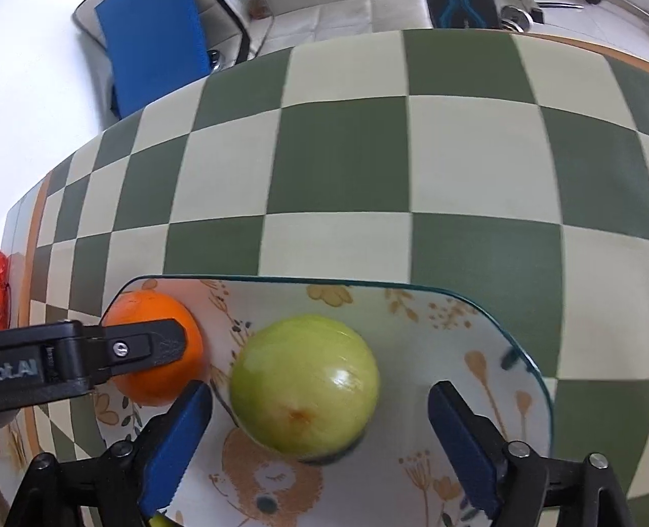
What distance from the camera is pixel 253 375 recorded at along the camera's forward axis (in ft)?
0.294

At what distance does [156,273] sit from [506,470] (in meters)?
0.219

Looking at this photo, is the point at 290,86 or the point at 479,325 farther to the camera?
the point at 290,86

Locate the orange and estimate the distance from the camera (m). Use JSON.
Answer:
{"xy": [161, 384], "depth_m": 0.123}

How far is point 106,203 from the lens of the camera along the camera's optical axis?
236mm

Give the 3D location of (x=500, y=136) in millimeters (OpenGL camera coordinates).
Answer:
(93, 70, -137)

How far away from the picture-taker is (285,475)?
0.440 feet

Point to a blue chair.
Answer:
[149,31]

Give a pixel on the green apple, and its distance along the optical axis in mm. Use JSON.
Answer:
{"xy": [305, 383], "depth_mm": 84}

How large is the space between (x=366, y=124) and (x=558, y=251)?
121 mm

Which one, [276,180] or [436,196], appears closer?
[436,196]

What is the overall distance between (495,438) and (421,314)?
57 mm

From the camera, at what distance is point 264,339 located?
0.320 feet

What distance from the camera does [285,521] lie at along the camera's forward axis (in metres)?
0.126

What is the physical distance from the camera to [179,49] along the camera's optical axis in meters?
0.543

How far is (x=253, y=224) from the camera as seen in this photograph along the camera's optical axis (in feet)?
0.569

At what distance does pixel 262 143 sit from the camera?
18.3 centimetres

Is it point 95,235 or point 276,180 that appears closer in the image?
point 276,180

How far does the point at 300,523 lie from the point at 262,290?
12.7cm

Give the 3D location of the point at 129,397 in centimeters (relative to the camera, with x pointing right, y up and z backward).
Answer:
(-10.0, -6.5, -12.6)
